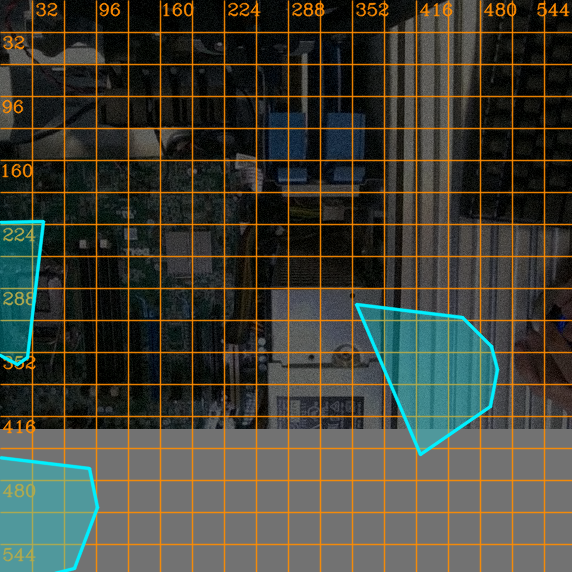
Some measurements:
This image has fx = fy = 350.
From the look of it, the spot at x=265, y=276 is 330 millimeters from the camera.
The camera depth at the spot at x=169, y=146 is 343 millimeters.
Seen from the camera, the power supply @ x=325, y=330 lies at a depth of 198 millimeters.
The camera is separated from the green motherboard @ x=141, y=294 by 346 millimeters.
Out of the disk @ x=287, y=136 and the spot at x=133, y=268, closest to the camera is the disk @ x=287, y=136.
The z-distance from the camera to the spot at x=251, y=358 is 347 millimeters.
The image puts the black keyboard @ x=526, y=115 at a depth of 312 millimeters.
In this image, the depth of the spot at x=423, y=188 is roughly 355 millimeters.
